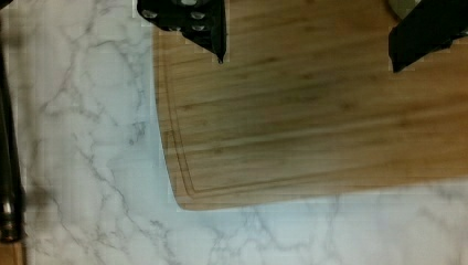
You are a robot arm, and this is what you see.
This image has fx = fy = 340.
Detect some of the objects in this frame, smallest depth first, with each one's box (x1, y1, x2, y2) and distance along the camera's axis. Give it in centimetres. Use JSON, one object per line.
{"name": "black handle", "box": [0, 45, 25, 243], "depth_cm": 34.2}
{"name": "wooden cutting board", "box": [153, 0, 468, 210], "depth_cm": 40.4}

